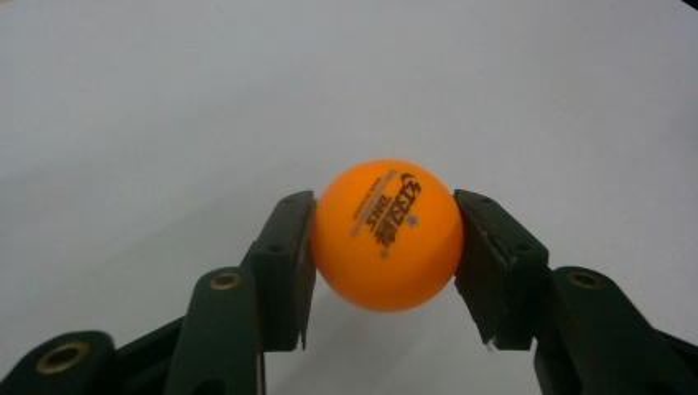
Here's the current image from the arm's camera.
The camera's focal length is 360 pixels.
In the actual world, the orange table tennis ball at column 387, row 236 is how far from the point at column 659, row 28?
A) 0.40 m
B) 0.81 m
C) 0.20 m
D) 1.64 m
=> A
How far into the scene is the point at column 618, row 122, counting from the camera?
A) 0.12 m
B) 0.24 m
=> B
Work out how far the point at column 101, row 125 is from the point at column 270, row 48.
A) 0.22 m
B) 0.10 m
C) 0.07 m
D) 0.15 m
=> B
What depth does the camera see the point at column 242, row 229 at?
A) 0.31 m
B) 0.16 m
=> B
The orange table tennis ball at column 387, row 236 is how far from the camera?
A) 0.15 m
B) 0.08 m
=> B
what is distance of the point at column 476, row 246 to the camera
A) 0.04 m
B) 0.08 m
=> B
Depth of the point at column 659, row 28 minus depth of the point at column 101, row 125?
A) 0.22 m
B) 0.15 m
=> B
